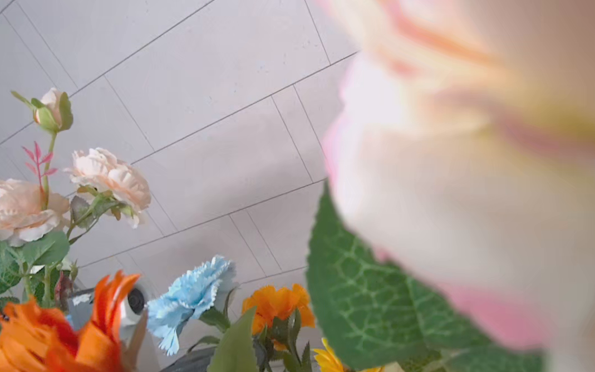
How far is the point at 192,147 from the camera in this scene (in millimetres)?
651

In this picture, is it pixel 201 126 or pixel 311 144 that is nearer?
pixel 311 144

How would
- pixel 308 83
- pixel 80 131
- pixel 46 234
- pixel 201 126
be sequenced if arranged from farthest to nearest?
pixel 80 131
pixel 201 126
pixel 308 83
pixel 46 234

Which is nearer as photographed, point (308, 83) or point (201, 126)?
point (308, 83)

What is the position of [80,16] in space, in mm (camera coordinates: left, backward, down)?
(288, -620, -212)

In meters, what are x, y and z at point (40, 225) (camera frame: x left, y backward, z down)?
(0.215, -0.368, 0.035)

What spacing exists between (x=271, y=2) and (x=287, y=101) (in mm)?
111

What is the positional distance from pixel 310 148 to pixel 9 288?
14.18 inches

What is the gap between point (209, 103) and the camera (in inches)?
23.78

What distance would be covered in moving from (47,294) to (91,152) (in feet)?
0.428

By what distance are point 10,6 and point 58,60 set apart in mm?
80

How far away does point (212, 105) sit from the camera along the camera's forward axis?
603mm

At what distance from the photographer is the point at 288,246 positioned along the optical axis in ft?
2.159

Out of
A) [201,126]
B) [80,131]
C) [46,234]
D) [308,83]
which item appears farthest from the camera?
[80,131]

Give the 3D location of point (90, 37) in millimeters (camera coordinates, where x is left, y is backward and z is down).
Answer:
(283, -632, -190)

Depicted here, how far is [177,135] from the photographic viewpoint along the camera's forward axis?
25.61 inches

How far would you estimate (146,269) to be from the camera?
0.830 metres

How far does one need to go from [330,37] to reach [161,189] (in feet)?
1.309

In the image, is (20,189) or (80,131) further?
(80,131)

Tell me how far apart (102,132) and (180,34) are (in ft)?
0.769

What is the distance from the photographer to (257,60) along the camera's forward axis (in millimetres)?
547

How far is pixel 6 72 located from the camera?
723mm

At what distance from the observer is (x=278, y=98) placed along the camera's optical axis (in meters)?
0.557
